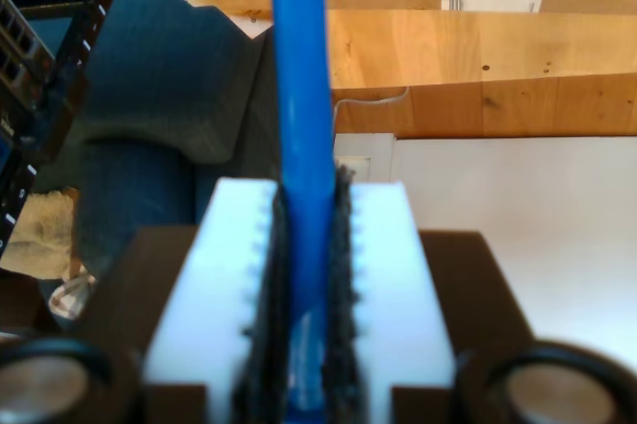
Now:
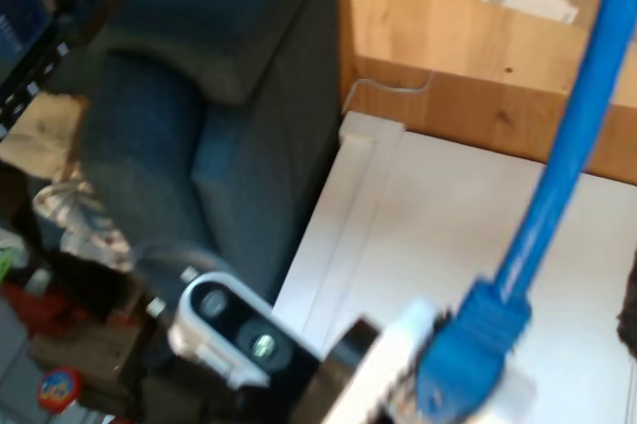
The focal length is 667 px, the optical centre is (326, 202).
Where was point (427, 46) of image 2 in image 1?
[398, 63]
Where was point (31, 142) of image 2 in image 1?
[32, 246]
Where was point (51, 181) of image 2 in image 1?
[61, 280]
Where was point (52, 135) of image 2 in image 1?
[51, 235]
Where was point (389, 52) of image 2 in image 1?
[361, 78]
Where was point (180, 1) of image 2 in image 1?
[144, 76]
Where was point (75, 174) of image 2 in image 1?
[82, 268]
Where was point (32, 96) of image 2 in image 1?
[12, 224]
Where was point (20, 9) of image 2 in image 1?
out of view
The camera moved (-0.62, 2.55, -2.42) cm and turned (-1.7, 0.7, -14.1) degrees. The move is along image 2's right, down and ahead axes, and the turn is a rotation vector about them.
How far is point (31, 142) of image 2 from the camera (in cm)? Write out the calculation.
In image 1: (32, 246)
Lens distortion: small
With the camera's turn undone = (32, 246) rotated by (1.7, -0.7, 14.1) degrees = (23, 152)
Parallax in y = 152 - 142 = 10 px
Pixels from centre = 152 - 202 = -50 px
Depth = (focal length * move down - pixels from centre * move ahead) / parallax = (667 * 2.55 - (-50) * (-2.42)) / 10 = (1700.85 - 121) / 10 = 1579.85 / 10 = 158.0 cm
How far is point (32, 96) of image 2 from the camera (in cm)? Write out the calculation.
In image 1: (12, 224)
Lens distortion: small
With the camera's turn undone = (12, 224) rotated by (1.7, -0.7, 14.1) degrees = (8, 126)
Parallax in y = 126 - 96 = 30 px
Pixels from centre = 126 - 202 = -76 px
Depth = (focal length * move down - pixels from centre * move ahead) / parallax = (667 * 2.55 - (-76) * (-2.42)) / 30 = (1700.85 - 183.92) / 30 = 1516.93 / 30 = 50.6 cm
